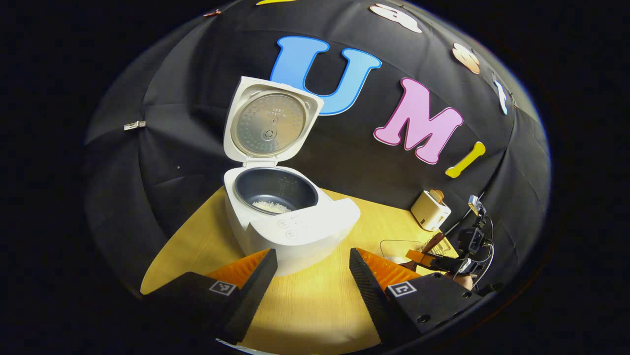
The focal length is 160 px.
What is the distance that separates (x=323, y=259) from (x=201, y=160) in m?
0.650

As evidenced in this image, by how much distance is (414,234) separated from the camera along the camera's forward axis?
0.611 m

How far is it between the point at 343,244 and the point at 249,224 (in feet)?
1.157

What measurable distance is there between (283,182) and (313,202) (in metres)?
0.145

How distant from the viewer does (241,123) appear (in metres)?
0.321

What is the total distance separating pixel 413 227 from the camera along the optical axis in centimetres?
67.0

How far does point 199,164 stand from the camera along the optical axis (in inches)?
22.19

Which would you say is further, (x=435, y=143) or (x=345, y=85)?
(x=435, y=143)

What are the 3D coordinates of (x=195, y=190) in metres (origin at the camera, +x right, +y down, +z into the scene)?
(-0.569, 0.047, 0.602)

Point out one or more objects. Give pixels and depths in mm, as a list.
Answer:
- white rice cooker (296,231): 220 mm
- little rice (270,207): 460 mm
- toaster (429,210): 656 mm

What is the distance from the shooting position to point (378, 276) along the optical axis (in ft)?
0.276

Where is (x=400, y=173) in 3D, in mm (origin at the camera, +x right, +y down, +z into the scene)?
(389, -39, 633)

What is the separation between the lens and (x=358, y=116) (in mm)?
473

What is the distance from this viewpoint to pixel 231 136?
0.324 meters

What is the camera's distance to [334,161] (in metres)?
0.610

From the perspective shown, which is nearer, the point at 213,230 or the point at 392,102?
the point at 213,230

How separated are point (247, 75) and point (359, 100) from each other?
0.382 m

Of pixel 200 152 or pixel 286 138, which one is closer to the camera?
pixel 286 138
